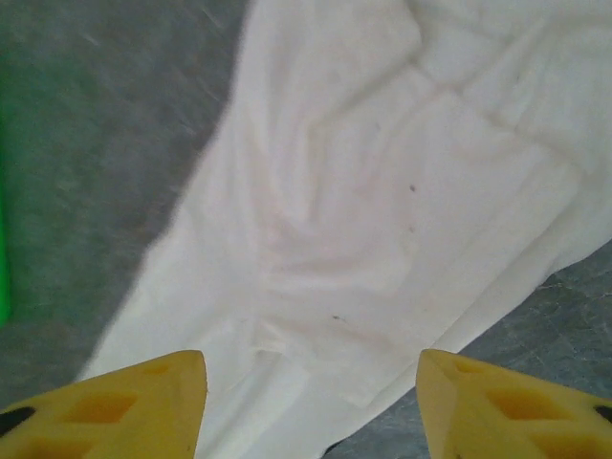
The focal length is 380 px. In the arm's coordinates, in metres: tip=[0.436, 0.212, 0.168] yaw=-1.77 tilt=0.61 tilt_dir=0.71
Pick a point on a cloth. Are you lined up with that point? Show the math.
Cloth: pixel (404, 167)
Where the gripper would land if it went straight down: (430, 266)
Gap right in the image ≈ -0.016 m
Gap up in the image ≈ 0.058 m
Image right, in the arm's axes = (cos(yaw), sin(yaw)) = (cos(-1.77), sin(-1.77)) = (-0.198, -0.980)
Image up, in the arm's axes = (-sin(yaw), cos(yaw)) = (0.980, -0.198)
Move = gap right * image right + gap up * image up = -0.016 * (-0.198, -0.980) + 0.058 * (0.980, -0.198) = (0.060, 0.004) m
Goal = tip + move = (0.436, 0.212) + (0.060, 0.004) = (0.496, 0.216) m
Distance to move = sqrt(0.060^2 + 0.004^2) = 0.060 m
Lined up (within 0.02 m)? 0.060 >= 0.02, so no
